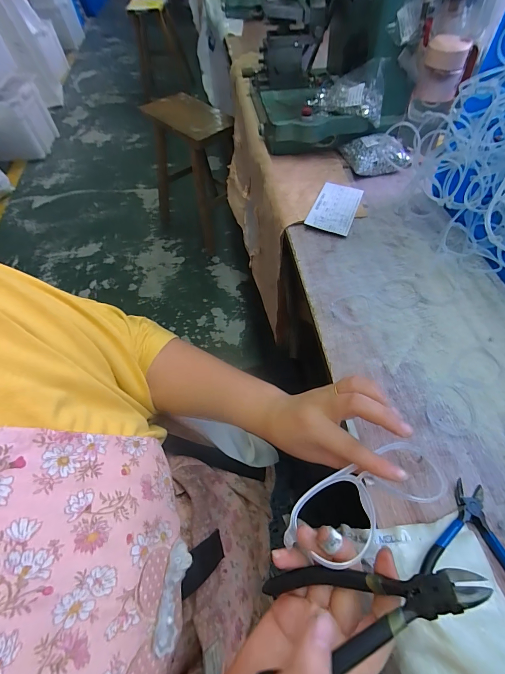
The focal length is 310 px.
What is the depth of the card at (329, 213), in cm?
53.0
